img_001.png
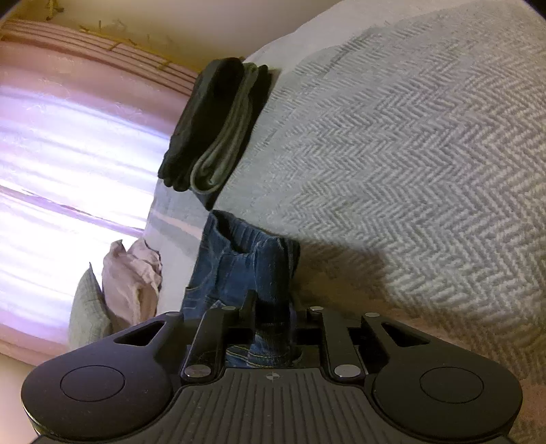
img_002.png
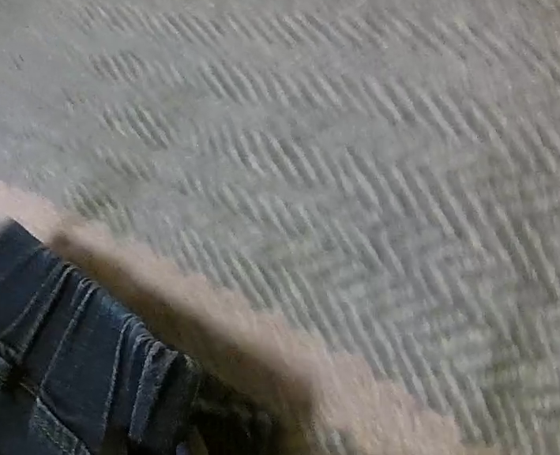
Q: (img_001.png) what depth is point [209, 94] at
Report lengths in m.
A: Approx. 0.393 m.
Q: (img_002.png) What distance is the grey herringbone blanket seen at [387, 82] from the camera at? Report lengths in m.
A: Approx. 0.207 m.
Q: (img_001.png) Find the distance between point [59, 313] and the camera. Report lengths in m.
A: Approx. 1.321 m.
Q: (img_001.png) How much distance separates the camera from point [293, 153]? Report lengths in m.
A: Approx. 0.309 m.
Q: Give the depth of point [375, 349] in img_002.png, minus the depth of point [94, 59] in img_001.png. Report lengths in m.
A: -0.971 m.
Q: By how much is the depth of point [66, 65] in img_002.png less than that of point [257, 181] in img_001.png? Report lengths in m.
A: 0.056 m.
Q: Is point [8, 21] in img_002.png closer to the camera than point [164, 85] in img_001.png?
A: Yes.
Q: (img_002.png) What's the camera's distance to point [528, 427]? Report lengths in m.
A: Approx. 0.146 m.
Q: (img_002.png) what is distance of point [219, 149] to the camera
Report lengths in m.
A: Approx. 0.236 m.
